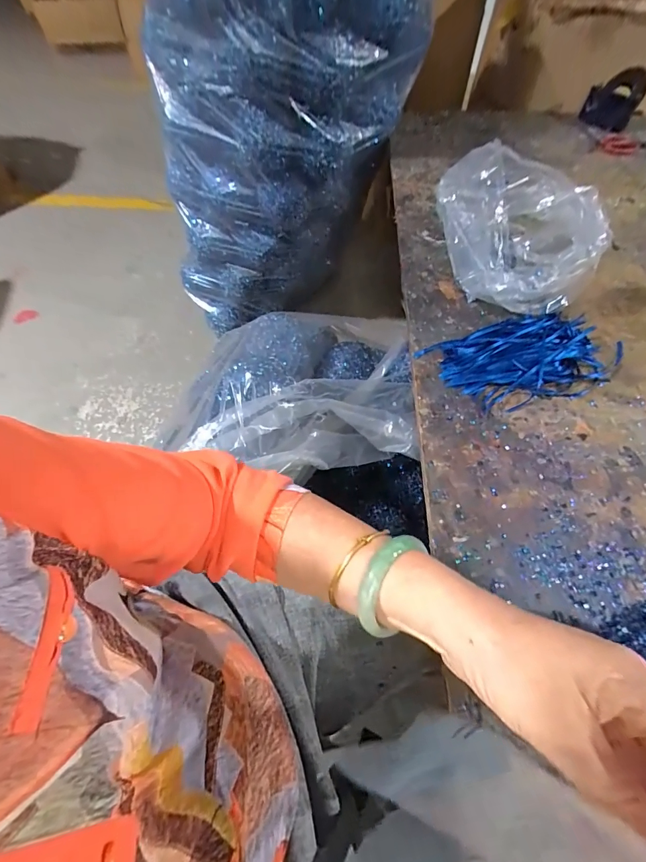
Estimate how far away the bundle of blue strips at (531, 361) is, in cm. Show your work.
Edge pixels: (441, 380), (621, 342)
Real size ≈ 27.8 cm
Size in the image = √((621 - 441)² + (380 - 342)²) = 184 px
Focal length ≈ 390 px
Depth = focal length · real size / size in the image = 390 · 27.8 / 184 = 58.9 cm
